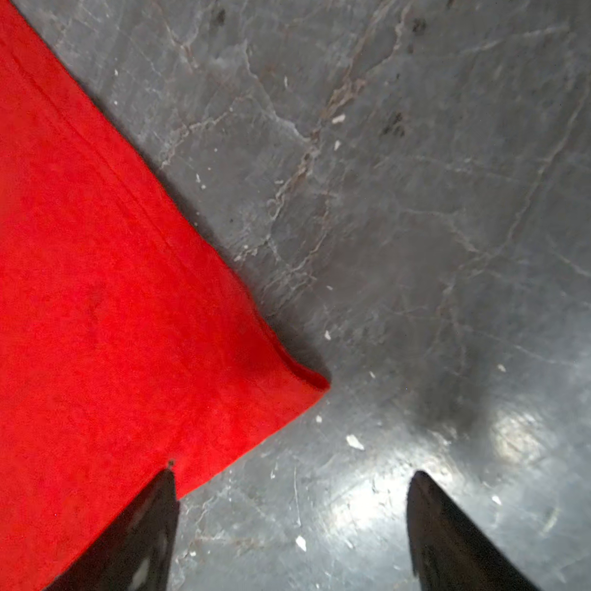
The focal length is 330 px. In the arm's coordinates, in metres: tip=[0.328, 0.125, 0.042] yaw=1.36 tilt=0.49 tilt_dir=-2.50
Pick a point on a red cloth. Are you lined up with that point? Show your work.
Red cloth: at (62, 351)
Spot straight below the gripper: (323, 425)
Offset right in the image: about -0.135 m
Offset up in the image: about 0.014 m
Image right, in the arm's axes = (cos(yaw), sin(yaw)) = (cos(1.36), sin(1.36)) = (0.209, 0.978)
Image up, in the arm's axes = (-sin(yaw), cos(yaw)) = (-0.978, 0.209)
Move = offset right * image right + offset up * image up = -0.135 * (0.209, 0.978) + 0.014 * (-0.978, 0.209) = (-0.042, -0.129) m
New position = tip + move = (0.328, 0.125) + (-0.042, -0.129) = (0.286, -0.004) m
Length of the move = sqrt((-0.042)^2 + (-0.129)^2) = 0.136 m
Lined up (within 0.02 m)? 0.136 >= 0.02, so no
